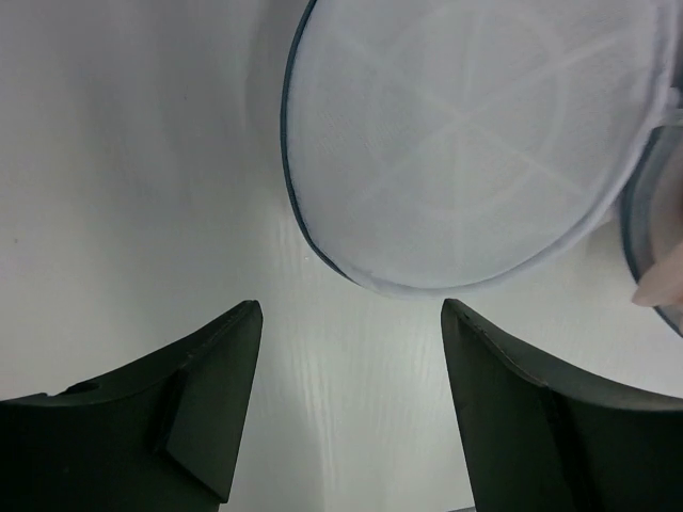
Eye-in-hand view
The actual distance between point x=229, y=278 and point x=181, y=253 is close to 24 millimeters.
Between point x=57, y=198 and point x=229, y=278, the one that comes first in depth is point x=57, y=198.
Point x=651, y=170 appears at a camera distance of 200 millimeters.
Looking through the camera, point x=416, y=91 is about 164 millimeters away.
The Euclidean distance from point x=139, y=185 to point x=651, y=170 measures 233 millimeters.
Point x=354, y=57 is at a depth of 155 millimeters.
